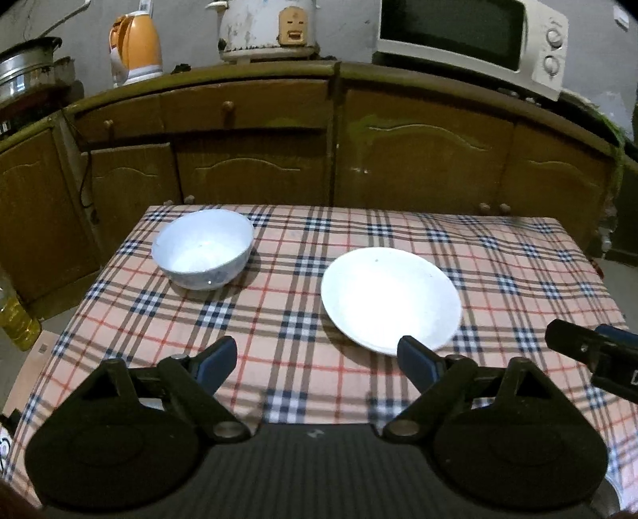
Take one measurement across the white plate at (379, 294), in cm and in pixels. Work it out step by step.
Actual size ≈ 15.3 cm
Edge pixels: (322, 279), (459, 324)
Apparent size = √((459 − 322)² + (324 − 279)²) = 144 px
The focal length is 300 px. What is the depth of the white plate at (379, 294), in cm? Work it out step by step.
Depth = focal length × actual size / apparent size = 300 × 15.3 / 144 = 31.9 cm
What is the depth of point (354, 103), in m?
0.519
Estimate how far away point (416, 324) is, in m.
0.322
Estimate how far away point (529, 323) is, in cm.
34.0
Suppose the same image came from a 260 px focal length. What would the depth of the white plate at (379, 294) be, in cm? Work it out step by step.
Depth = focal length × actual size / apparent size = 260 × 15.3 / 144 = 27.6 cm
